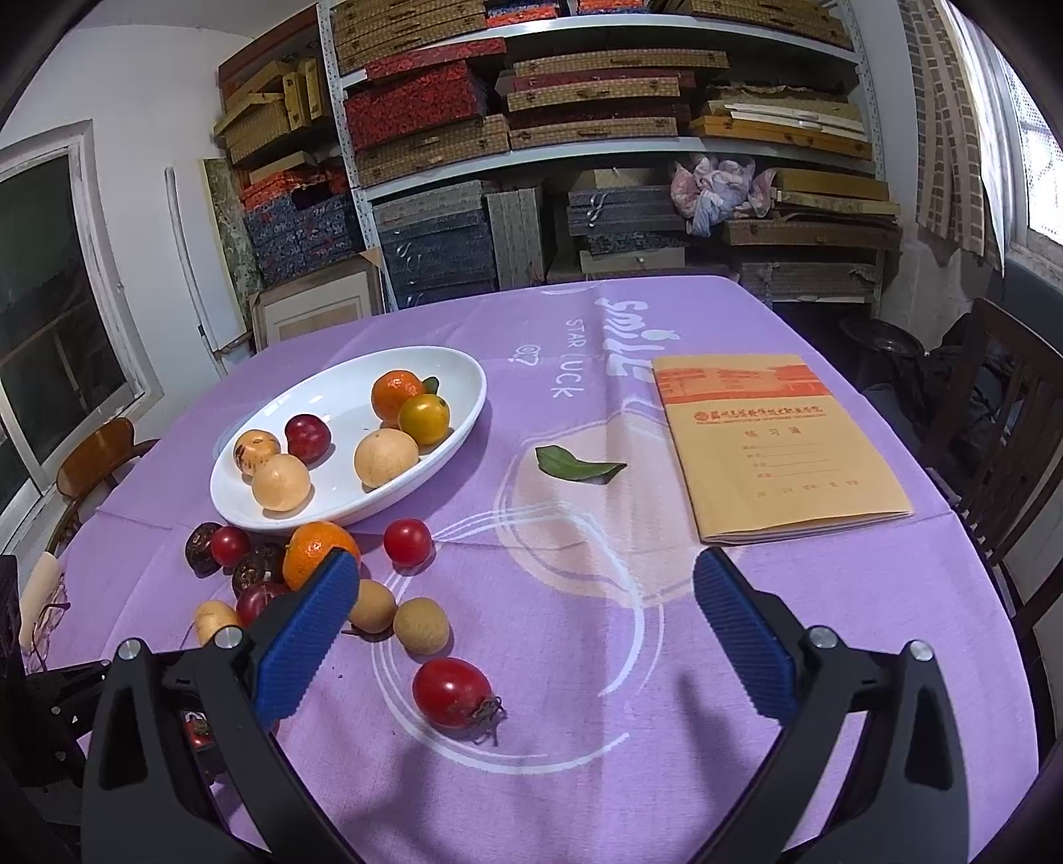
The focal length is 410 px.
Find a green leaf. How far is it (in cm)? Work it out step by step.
Location: (578, 463)
Edge pixels: (536, 456), (614, 477)
Size in pixels = sqrt((614 - 536)^2 + (477 - 456)^2) = 81 px
Real size: about 5.5 cm
Distance from the camera = focal length * real size / size in pixels = 410 * 5.5 / 81 = 27.8 cm
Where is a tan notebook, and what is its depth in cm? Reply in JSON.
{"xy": [777, 445], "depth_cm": 23.9}
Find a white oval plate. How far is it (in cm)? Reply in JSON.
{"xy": [459, 371], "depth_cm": 36.1}
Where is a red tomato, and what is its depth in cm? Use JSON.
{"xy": [452, 692], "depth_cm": 13.1}
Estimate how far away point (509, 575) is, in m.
0.207
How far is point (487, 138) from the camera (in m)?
1.028
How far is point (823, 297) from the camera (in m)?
1.061
